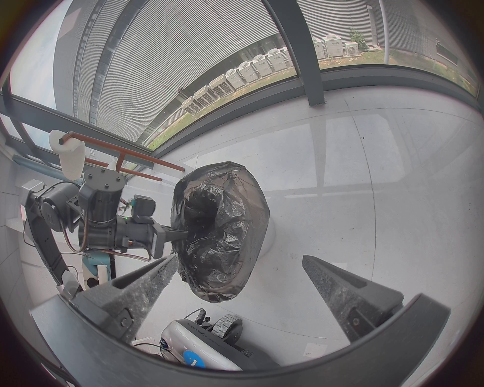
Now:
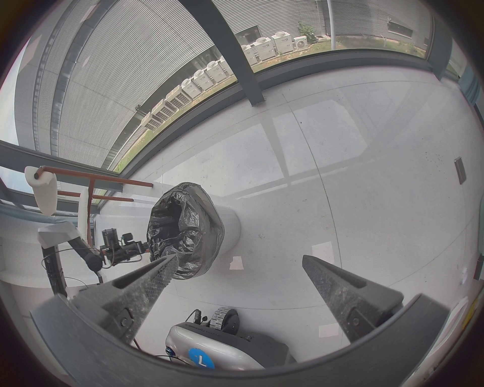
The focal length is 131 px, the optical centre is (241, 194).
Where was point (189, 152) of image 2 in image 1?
[230, 143]
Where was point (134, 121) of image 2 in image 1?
[175, 103]
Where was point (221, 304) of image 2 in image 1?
[229, 310]
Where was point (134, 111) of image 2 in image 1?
[176, 93]
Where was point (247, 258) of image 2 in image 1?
[271, 275]
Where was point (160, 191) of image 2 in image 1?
hidden
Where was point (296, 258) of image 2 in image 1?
hidden
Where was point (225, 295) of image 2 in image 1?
[235, 302]
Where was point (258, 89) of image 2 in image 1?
[322, 89]
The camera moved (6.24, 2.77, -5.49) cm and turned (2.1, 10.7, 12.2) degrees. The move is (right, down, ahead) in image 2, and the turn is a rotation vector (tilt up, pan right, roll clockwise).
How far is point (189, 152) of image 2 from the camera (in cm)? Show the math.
Match in image 1: (230, 143)
Lens distortion: small
Corrected for the turn = (230, 143) rotated by (-2.1, -10.7, -12.2) degrees = (195, 153)
Shift in x = 195 − 189 = 6 px, too small to triangulate
Estimated depth ≈ 65.3 cm
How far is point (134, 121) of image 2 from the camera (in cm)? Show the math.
Match in image 1: (175, 103)
Lens distortion: too large to triangulate
Estimated depth ≈ 56.5 cm
